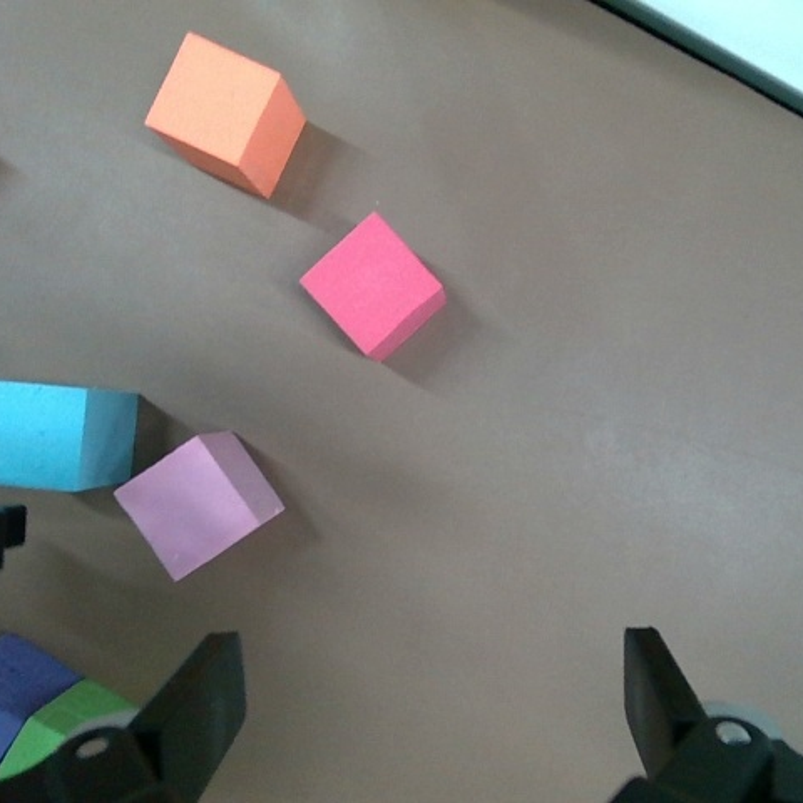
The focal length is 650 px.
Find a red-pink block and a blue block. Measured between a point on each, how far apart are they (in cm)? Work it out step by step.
Red-pink block: pixel (370, 283), depth ≈ 37.4 cm
Blue block: pixel (47, 435), depth ≈ 36.8 cm
Gap across the image ≈ 20.5 cm
Depth gap = 37.4 − 36.8 = 0.6 cm
Distance = √(gap across the image² + depth gap²) = √(20.5² + 0.6²) = 20.5 cm
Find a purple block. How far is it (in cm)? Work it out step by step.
Location: (203, 497)
Opposite edges: (168, 456), (230, 545)
Span in the image = √((230 − 168)² + (545 − 456)²) = 108 px
Physical span ≈ 6.3 cm
Depth = focal length × physical span / span in the image = 650 × 6.3 / 108 = 37.9 cm
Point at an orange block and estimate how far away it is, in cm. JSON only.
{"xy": [226, 109], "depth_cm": 37.0}
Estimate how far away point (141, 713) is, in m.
0.115
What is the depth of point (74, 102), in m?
0.430
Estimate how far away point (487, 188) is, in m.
0.436
